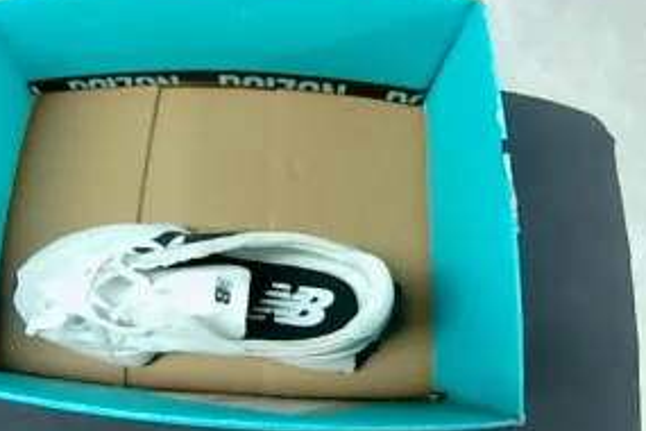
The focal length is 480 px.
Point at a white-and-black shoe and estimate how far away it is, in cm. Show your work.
Position in the image: (207, 298)
Edge pixels: (203, 354), (206, 236)
Apparent span = sqrt((206 - 203)^2 + (354 - 236)^2) = 118 px
Real span ≈ 7.6 cm
Depth = focal length * real span / apparent span = 480 * 7.6 / 118 = 30.9 cm
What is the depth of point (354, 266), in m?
0.310
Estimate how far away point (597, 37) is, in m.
1.459
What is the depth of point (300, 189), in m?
0.404
